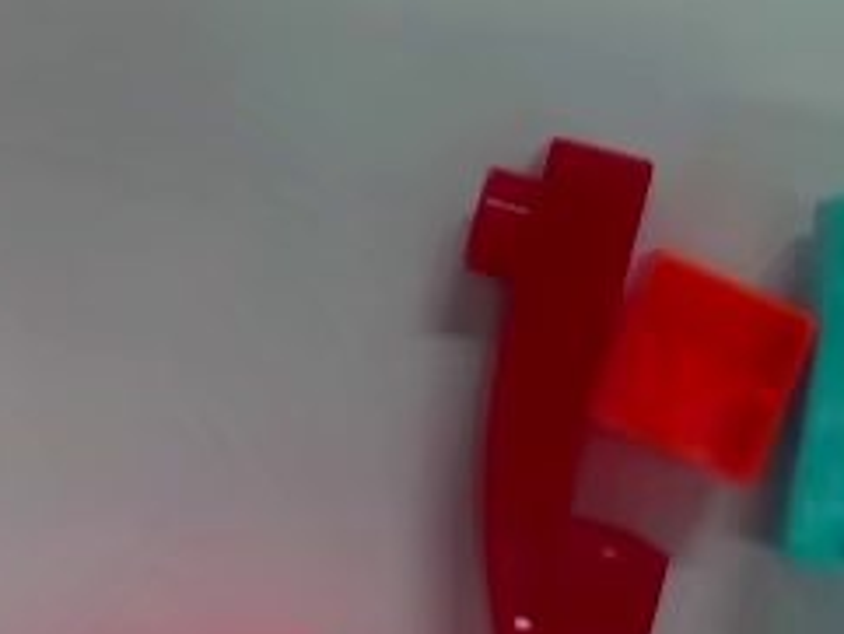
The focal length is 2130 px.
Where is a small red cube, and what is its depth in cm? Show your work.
Pixel: (709, 355)
Opposite edges: (616, 332), (789, 401)
Apparent span = √((789 − 616)² + (401 − 332)²) = 186 px
Physical span ≈ 1.6 cm
Distance from the camera = focal length × physical span / apparent span = 2130 × 1.6 / 186 = 18.3 cm
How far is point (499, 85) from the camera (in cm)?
19.8
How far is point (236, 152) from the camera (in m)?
0.19
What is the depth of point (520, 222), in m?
0.19
